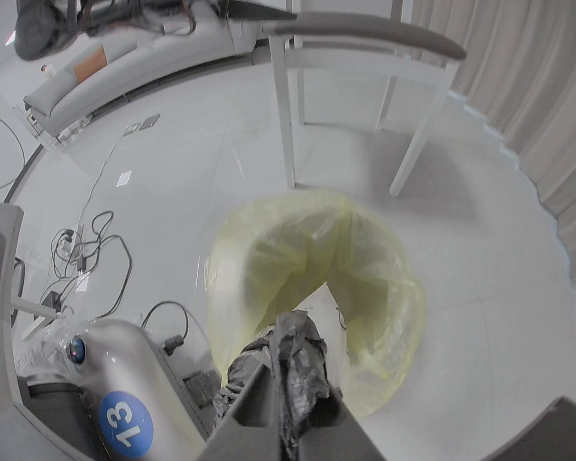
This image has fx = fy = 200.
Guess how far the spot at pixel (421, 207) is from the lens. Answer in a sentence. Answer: The camera depth at the spot at pixel (421, 207) is 568 millimeters.
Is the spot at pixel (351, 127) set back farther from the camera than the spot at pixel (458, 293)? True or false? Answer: true
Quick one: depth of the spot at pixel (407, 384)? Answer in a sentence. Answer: Measured from the camera, the spot at pixel (407, 384) is 338 millimeters away.
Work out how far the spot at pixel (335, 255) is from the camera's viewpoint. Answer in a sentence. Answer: From the viewpoint of this photo, the spot at pixel (335, 255) is 322 millimeters away.
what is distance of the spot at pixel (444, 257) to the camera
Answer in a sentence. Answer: From the lens, the spot at pixel (444, 257) is about 482 millimeters away.
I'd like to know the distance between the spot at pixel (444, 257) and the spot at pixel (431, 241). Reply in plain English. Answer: Straight-line distance, the spot at pixel (444, 257) to the spot at pixel (431, 241): 62 millimeters.
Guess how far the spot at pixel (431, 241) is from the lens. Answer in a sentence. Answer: From where the picture was taken, the spot at pixel (431, 241) is about 509 millimeters away.
